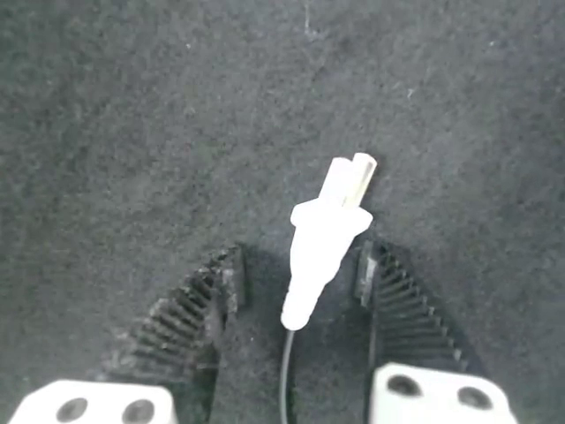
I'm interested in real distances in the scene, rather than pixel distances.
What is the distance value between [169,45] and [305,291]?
0.075 meters

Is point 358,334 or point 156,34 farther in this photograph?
point 358,334

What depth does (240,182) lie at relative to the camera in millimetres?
115

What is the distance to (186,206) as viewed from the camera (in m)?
0.116

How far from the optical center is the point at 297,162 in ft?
0.371

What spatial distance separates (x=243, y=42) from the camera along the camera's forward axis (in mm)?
104

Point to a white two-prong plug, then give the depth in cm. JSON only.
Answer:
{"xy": [326, 231], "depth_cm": 10.5}

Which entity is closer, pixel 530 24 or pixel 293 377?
pixel 530 24

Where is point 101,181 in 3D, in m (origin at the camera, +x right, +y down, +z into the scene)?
(-0.050, -0.007, 0.114)

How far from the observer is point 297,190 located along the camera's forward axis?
0.115 m

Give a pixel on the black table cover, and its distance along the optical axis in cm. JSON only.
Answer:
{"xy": [133, 106], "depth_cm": 10.8}

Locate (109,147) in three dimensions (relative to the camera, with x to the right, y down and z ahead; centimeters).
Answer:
(-4.7, -1.6, 11.2)

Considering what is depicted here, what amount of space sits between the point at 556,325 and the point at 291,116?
0.108 metres

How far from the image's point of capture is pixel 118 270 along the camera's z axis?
12.2 cm

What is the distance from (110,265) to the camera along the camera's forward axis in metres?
0.121

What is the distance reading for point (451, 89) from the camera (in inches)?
4.24

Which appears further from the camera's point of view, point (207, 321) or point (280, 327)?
point (280, 327)

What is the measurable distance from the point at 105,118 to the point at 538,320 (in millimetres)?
144

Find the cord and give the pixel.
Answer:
[284, 372]

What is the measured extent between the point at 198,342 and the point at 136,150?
0.182ft
